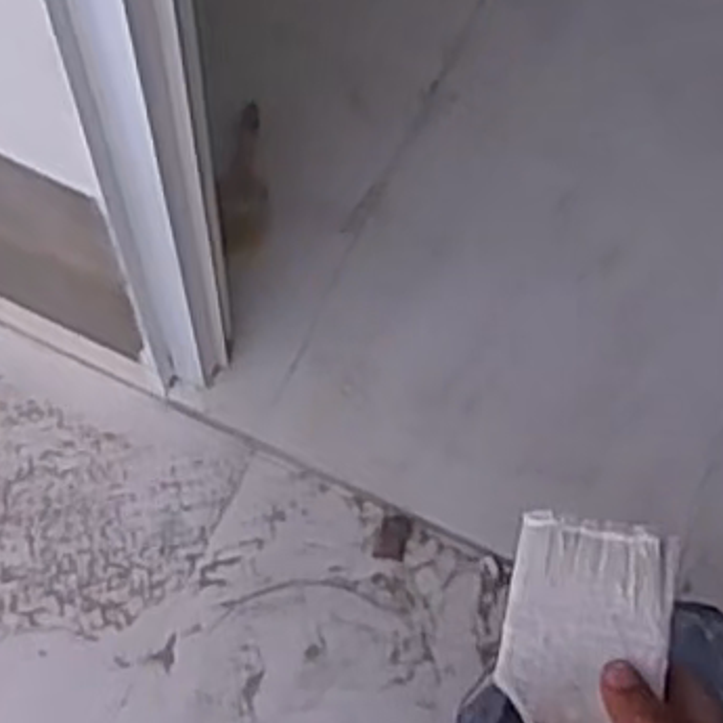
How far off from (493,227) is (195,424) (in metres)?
0.431

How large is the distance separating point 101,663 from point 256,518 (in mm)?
249

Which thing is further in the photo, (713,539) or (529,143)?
(529,143)

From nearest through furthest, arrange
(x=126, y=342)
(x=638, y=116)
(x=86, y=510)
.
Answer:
1. (x=126, y=342)
2. (x=86, y=510)
3. (x=638, y=116)

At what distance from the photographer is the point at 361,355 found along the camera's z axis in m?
1.532

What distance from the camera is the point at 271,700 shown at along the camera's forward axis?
1.419m

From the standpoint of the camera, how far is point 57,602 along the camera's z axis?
1.450 metres

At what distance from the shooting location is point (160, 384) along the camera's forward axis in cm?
149.9

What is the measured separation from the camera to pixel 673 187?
1.620m

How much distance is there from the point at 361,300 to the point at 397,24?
1.195 ft

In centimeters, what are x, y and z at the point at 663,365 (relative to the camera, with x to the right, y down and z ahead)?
(35.7, 0.8, 153.8)

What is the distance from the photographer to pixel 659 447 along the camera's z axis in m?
1.497

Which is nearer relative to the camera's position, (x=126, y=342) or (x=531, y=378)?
(x=126, y=342)

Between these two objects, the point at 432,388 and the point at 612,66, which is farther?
the point at 612,66

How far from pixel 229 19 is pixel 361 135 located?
0.229 meters

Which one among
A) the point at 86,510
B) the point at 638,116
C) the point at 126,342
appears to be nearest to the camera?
the point at 126,342

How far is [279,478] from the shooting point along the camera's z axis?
1.498 m

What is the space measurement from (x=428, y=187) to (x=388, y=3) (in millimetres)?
251

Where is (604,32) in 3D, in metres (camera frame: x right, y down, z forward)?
(0.310, -0.418, 1.708)

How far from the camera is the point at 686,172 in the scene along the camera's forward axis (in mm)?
1630

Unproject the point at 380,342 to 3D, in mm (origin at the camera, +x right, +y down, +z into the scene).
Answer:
(22, -21, 1533)

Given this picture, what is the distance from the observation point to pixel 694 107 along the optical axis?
166.9 centimetres

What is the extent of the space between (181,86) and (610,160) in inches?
32.71
